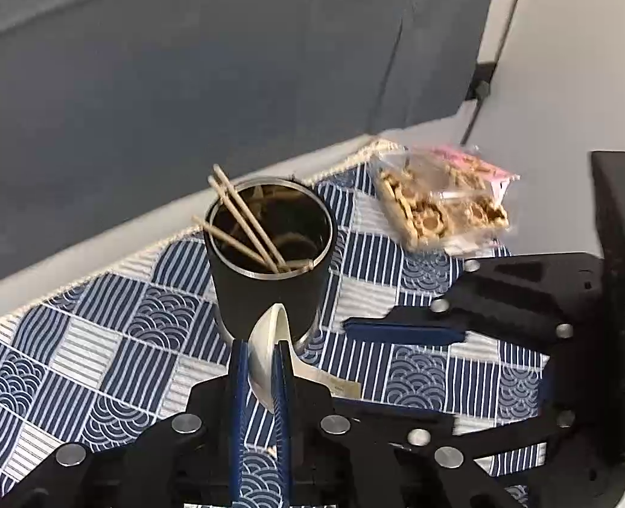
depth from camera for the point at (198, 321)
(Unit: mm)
402
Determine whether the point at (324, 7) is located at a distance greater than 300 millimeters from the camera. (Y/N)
Y
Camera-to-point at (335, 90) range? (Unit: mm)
480
